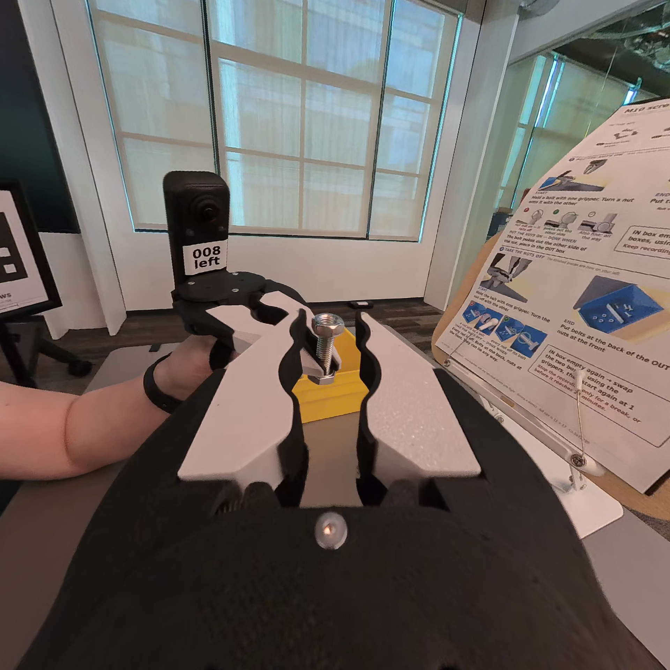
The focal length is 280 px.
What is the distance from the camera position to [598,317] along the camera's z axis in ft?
1.00

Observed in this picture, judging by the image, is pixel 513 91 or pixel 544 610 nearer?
pixel 544 610

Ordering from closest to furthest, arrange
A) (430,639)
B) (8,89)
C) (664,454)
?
(430,639)
(664,454)
(8,89)

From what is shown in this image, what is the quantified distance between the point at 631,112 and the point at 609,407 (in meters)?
0.41

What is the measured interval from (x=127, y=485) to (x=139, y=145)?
9.976ft

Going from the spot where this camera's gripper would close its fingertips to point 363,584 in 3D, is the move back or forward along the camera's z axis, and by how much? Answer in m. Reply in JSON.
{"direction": "back", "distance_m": 0.108}

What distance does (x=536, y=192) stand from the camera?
1.314ft

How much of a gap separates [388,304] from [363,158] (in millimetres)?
1618

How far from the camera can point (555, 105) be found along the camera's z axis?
339.2cm

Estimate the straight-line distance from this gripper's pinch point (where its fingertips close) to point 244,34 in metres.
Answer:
3.16

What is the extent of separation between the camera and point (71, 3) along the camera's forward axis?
5.871 ft

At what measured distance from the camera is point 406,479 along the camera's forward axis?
0.216ft

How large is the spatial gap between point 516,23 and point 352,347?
3582 mm

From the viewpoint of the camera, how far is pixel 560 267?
348 mm

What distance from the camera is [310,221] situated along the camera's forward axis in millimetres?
2932

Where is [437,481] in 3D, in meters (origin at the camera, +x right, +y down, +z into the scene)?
(0.022, 0.032, 0.062)

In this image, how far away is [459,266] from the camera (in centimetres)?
348.5

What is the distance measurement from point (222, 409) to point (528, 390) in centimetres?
38.0

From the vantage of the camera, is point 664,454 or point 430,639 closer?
point 430,639

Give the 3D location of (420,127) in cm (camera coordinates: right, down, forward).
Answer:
(90.1, -217.9, 295.7)

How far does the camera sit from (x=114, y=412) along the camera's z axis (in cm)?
34.0

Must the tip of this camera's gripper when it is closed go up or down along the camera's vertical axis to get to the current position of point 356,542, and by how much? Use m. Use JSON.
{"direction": "down", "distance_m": 0.050}

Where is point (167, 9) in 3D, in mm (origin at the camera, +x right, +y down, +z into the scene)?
(-1182, -2296, 1982)

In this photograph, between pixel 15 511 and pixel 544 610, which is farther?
pixel 15 511

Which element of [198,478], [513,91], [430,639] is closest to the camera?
[430,639]

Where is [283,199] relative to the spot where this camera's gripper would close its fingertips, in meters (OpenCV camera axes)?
(-0.506, -1.312, 2.599)

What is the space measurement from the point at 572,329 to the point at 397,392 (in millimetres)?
350
